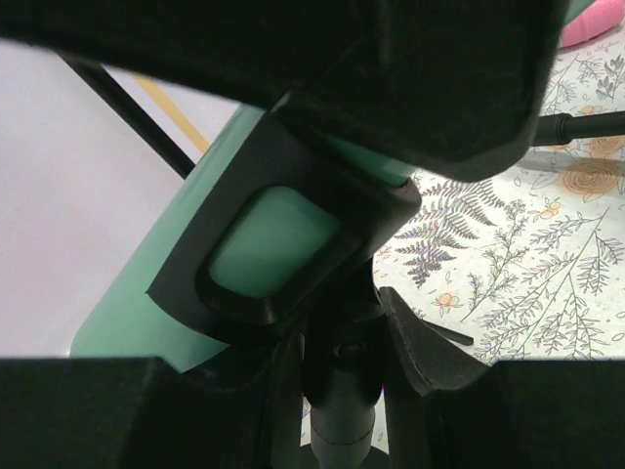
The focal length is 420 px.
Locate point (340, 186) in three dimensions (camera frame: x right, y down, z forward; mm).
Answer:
(5, -8, 70)

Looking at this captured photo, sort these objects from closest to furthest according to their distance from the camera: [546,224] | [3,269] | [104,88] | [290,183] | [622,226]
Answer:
1. [290,183]
2. [104,88]
3. [622,226]
4. [546,224]
5. [3,269]

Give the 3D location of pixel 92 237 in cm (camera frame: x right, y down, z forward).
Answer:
(-30.2, 0.5, 61.1)

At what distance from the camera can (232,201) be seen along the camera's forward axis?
0.074 metres

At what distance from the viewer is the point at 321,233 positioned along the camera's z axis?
0.256ft

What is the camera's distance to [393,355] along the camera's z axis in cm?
9.2

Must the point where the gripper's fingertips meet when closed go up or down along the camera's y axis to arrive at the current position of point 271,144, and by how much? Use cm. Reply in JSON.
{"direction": "up", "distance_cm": 3.5}

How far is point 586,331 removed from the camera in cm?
24.3

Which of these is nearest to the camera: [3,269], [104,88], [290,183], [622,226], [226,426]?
[226,426]

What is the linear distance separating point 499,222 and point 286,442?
0.310 meters

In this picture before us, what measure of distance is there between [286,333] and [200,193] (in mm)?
35

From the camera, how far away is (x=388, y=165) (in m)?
0.069

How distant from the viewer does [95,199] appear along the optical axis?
59.9cm

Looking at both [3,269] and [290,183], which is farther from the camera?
[3,269]

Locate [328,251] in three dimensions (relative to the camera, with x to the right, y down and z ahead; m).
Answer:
(0.003, 0.003, 0.080)

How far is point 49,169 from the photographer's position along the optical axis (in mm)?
564

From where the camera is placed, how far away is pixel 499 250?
31.9 centimetres

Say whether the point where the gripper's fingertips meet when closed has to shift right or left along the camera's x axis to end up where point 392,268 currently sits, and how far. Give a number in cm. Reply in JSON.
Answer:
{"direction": "right", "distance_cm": 5.9}

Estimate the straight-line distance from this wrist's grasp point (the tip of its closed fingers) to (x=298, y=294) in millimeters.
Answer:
65

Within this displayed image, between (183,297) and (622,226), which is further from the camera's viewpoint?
(622,226)

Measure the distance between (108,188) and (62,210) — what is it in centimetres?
6.3

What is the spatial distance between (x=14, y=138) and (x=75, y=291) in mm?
214

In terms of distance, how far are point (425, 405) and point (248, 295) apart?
0.146ft

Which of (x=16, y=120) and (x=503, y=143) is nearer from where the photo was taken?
(x=503, y=143)

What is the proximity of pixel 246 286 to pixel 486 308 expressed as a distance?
0.830 ft

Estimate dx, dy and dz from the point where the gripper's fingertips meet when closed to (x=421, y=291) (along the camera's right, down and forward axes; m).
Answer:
(0.076, 0.026, 0.187)

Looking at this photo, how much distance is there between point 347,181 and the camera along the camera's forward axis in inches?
2.75
